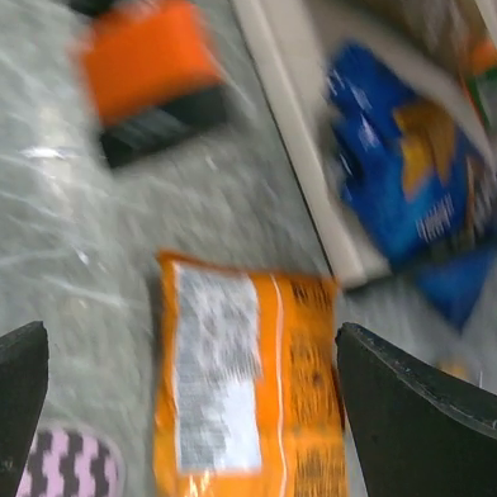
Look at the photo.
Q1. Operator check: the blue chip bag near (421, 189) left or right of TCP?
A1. It's right for the blue chip bag near (421, 189).

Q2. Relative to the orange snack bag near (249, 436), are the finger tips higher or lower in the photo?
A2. The finger tips are higher in the photo.

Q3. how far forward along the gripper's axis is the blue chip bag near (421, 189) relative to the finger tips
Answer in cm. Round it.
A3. 23 cm in the pointing direction.

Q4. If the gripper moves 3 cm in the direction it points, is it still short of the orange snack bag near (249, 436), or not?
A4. Yes.

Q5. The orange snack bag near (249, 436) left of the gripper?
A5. No.

